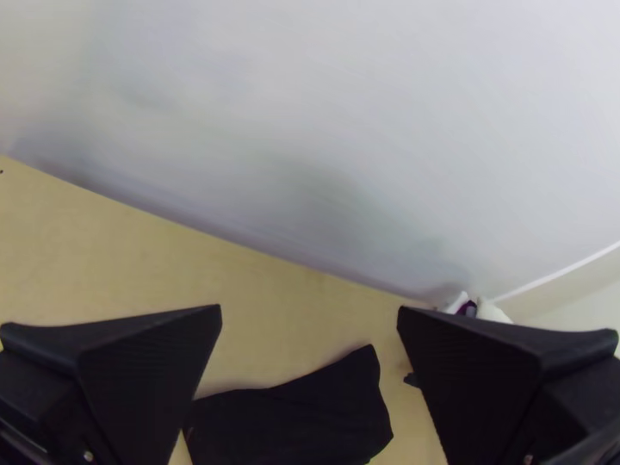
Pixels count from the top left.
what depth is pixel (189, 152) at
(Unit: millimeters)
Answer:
398mm.
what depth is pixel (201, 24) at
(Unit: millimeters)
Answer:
238mm.
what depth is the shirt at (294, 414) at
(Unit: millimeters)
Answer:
373mm.
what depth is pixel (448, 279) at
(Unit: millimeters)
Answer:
786mm.
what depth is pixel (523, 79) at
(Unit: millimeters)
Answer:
264mm.
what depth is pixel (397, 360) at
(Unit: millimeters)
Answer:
567mm.
